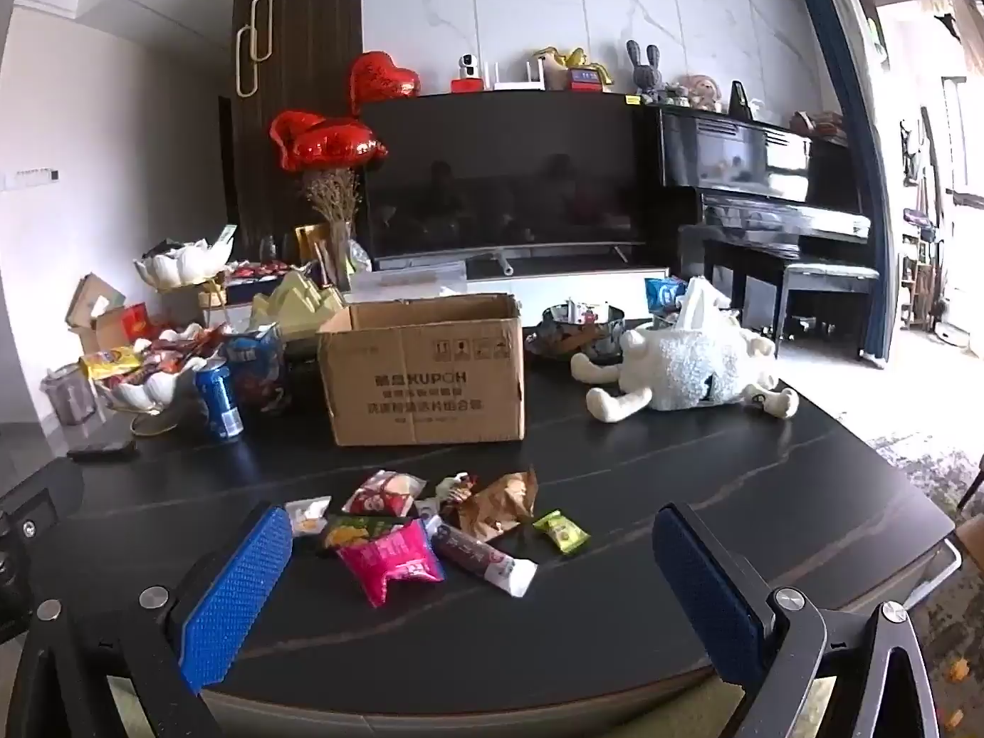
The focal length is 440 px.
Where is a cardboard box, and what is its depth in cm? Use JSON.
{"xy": [412, 372], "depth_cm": 48.6}
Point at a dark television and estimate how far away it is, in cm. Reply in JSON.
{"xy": [487, 169], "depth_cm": 172.1}
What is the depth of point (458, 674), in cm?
24.9
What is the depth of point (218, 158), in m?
3.157
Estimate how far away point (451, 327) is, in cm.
46.4
